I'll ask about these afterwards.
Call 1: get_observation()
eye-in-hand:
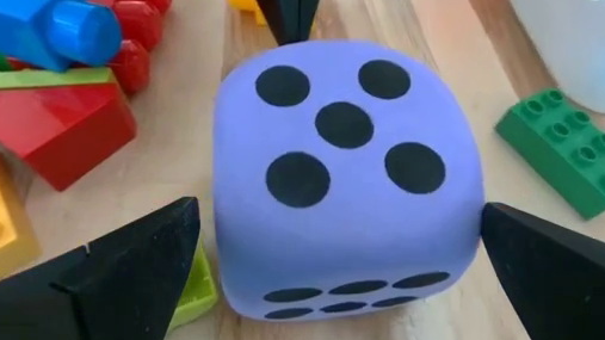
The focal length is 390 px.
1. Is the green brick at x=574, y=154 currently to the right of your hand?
Yes.
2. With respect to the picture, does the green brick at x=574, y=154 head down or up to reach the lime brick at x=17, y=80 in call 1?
Up.
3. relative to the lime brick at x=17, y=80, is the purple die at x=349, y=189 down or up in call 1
Down.
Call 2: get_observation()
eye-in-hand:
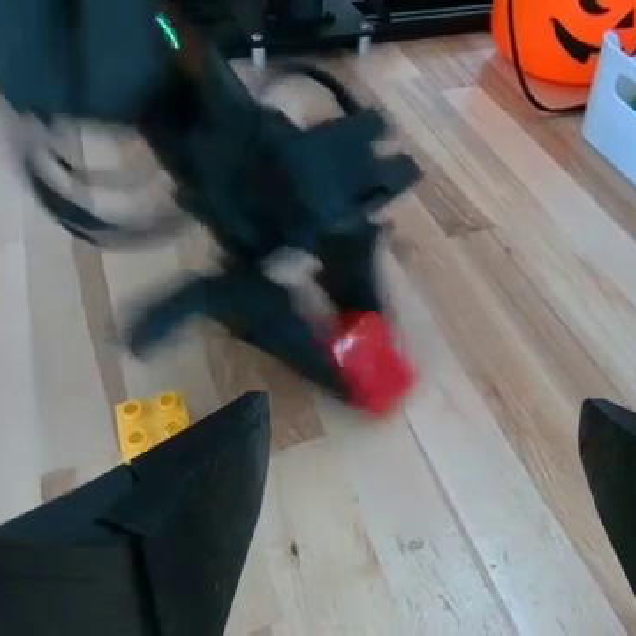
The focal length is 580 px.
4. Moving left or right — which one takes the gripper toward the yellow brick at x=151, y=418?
Left.
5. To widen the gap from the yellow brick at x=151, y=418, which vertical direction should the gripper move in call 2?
Up.
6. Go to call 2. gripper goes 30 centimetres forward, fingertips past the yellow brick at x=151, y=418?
Yes.
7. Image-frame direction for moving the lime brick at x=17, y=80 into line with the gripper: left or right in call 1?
Right.
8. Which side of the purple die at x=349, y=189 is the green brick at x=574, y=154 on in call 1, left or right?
Right.
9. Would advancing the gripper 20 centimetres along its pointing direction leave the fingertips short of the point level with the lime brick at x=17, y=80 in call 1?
No.
